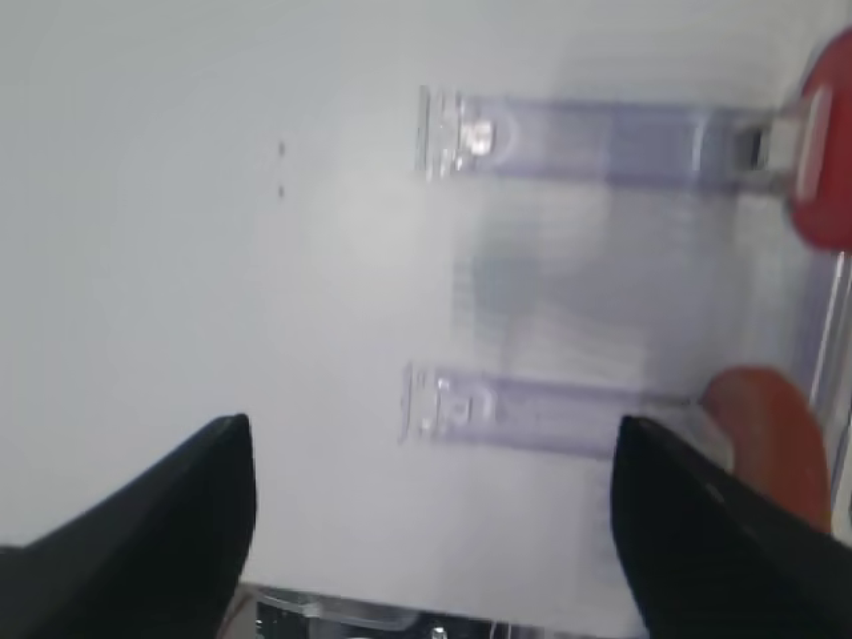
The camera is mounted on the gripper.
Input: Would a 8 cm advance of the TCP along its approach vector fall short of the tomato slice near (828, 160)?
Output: yes
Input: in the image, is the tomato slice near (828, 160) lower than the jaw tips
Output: No.
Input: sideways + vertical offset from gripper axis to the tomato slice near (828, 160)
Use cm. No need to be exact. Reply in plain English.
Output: Getting the TCP in line with the tomato slice near (828, 160) takes 13 cm to the right and 3 cm up.
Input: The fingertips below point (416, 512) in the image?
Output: No.
